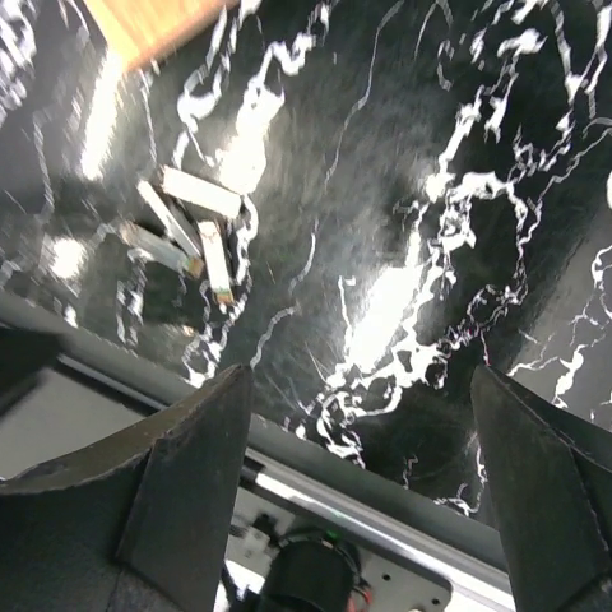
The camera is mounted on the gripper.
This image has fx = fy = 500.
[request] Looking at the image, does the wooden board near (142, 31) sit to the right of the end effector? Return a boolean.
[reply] false
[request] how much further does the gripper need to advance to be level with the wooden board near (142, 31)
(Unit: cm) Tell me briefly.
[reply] Roughly 23.3cm ahead of the tips.
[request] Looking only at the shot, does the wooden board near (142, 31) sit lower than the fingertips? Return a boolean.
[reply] False.
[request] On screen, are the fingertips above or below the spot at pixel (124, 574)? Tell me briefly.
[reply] In the photo, the fingertips are above the spot at pixel (124, 574).
